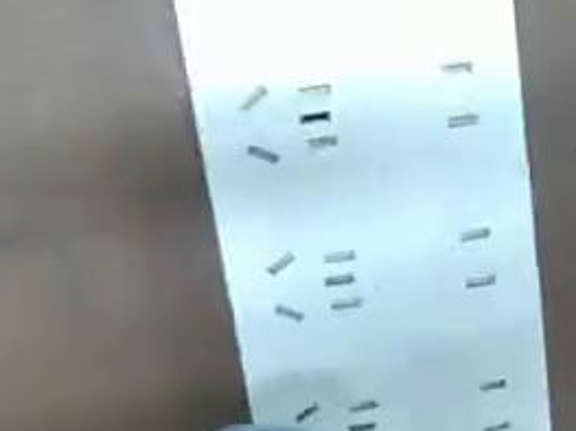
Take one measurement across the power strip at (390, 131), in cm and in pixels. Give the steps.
Actual span ≈ 8.0 cm
Opposite edges: (202, 150), (522, 118)
Span in the image = √((522 - 202)² + (150 - 118)²) = 322 px
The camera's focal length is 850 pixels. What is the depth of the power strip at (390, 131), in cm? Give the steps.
Depth = focal length · actual span / span in the image = 850 · 8.0 / 322 = 21.1 cm
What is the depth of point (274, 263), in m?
0.218
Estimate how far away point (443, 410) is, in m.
0.230
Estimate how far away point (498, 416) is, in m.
0.231
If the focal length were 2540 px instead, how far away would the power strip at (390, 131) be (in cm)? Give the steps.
Depth = focal length · actual span / span in the image = 2540 · 8.0 / 322 = 63.1 cm
